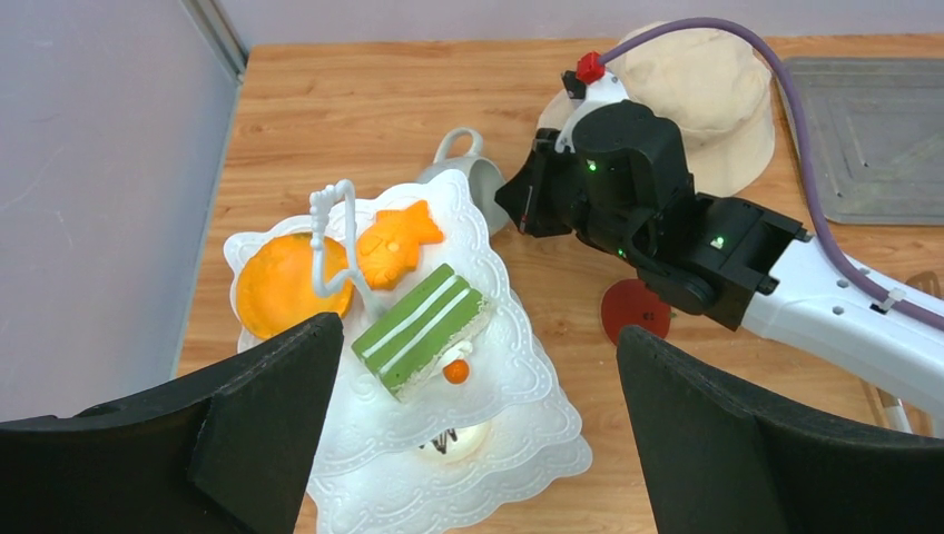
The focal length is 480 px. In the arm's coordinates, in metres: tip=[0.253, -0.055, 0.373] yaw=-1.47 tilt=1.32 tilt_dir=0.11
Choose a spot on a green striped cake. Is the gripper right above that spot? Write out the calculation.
Green striped cake: at (423, 328)
Spot straight below the gripper: (482, 399)
Gap right in the picture ≈ -0.030 m
Gap up in the picture ≈ 0.030 m
Picture right, in the arm's axes = (cos(yaw), sin(yaw)) = (cos(-1.47), sin(-1.47)) = (0.101, -0.995)
Picture up, in the arm's axes = (-sin(yaw), cos(yaw)) = (0.995, 0.101)
Move = gap right × picture right + gap up × picture up = -0.030 × (0.101, -0.995) + 0.030 × (0.995, 0.101) = (0.027, 0.033) m
Goal = tip + move = (0.253, -0.055) + (0.027, 0.033) = (0.280, -0.022) m
Distance to move = √(0.027² + 0.033²) = 0.043 m
Lined up (within 0.02 m)? 0.043 ≥ 0.02, so no
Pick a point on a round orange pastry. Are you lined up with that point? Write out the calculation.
Round orange pastry: at (278, 292)
Spot straight below the gripper: (482, 399)
Gap right in the picture ≈ -0.108 m
Gap up in the picture ≈ 0.048 m
Picture right, in the arm's axes = (cos(yaw), sin(yaw)) = (cos(-1.47), sin(-1.47)) = (0.101, -0.995)
Picture up, in the arm's axes = (-sin(yaw), cos(yaw)) = (0.995, 0.101)
Move = gap right × picture right + gap up × picture up = -0.108 × (0.101, -0.995) + 0.048 × (0.995, 0.101) = (0.037, 0.112) m
Goal = tip + move = (0.253, -0.055) + (0.037, 0.112) = (0.290, 0.057) m
Distance to move = √(0.037² + 0.112²) = 0.118 m
Lined up (within 0.02 m)? 0.118 ≥ 0.02, so no
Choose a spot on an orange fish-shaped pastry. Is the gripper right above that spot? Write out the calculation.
Orange fish-shaped pastry: at (397, 238)
Spot straight below the gripper: (482, 399)
Gap right in the picture ≈ -0.050 m
Gap up in the picture ≈ 0.084 m
Picture right, in the arm's axes = (cos(yaw), sin(yaw)) = (cos(-1.47), sin(-1.47)) = (0.101, -0.995)
Picture up, in the arm's axes = (-sin(yaw), cos(yaw)) = (0.995, 0.101)
Move = gap right × picture right + gap up × picture up = -0.050 × (0.101, -0.995) + 0.084 × (0.995, 0.101) = (0.079, 0.058) m
Goal = tip + move = (0.253, -0.055) + (0.079, 0.058) = (0.332, 0.003) m
Distance to move = √(0.079² + 0.058²) = 0.098 m
Lined up (within 0.02 m)? 0.098 ≥ 0.02, so no
